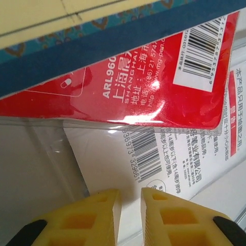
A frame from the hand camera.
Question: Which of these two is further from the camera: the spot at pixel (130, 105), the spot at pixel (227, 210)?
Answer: spot at pixel (227, 210)

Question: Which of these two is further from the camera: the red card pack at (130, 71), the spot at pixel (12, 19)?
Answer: red card pack at (130, 71)

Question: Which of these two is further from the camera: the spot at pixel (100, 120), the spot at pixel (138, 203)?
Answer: spot at pixel (138, 203)

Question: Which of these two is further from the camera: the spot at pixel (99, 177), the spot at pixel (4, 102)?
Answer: spot at pixel (99, 177)

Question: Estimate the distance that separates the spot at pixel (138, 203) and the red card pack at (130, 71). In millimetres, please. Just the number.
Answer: 72

